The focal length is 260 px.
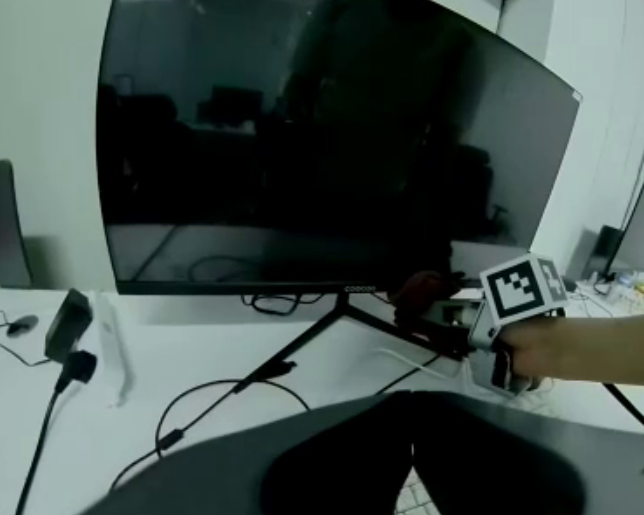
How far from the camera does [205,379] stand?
1.083 feet

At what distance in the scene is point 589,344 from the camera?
6.17 inches

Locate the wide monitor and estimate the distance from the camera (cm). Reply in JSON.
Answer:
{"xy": [325, 121], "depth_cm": 26.0}

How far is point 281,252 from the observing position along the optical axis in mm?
319

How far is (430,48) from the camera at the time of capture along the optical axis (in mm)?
229

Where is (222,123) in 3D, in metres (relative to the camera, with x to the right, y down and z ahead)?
(-0.103, -0.129, 0.251)

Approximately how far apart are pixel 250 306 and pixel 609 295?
1.090m

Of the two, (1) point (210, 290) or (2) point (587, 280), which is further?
(2) point (587, 280)

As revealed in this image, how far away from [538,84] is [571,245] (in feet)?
3.019

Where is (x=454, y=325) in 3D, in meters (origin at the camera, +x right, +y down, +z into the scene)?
(0.161, 0.087, 0.292)

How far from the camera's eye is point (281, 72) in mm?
235

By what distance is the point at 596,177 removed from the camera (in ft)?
2.148

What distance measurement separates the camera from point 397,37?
0.735 ft

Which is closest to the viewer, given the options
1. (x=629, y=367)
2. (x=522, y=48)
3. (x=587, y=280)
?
(x=629, y=367)

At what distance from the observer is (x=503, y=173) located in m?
0.303

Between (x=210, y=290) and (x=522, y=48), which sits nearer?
(x=210, y=290)

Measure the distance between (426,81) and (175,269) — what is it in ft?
1.163

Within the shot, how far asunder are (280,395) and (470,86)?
44.4 centimetres
